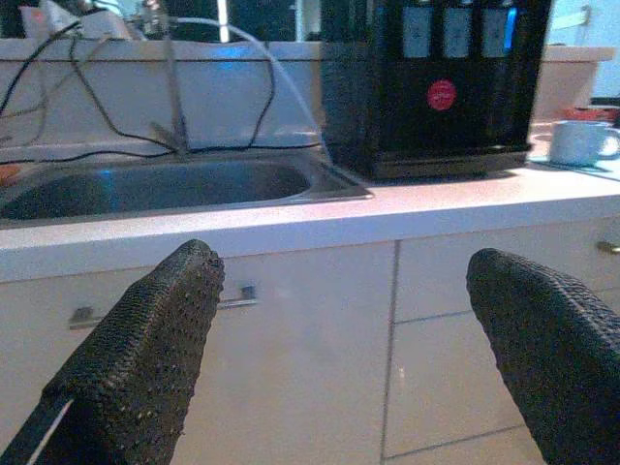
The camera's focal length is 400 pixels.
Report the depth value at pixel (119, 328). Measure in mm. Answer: About 66 mm
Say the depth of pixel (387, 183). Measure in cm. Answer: About 59 cm
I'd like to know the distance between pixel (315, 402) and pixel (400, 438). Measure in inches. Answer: About 7 in
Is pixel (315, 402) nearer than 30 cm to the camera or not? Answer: No
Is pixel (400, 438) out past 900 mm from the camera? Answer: No
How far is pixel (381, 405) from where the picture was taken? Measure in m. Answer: About 0.58 m
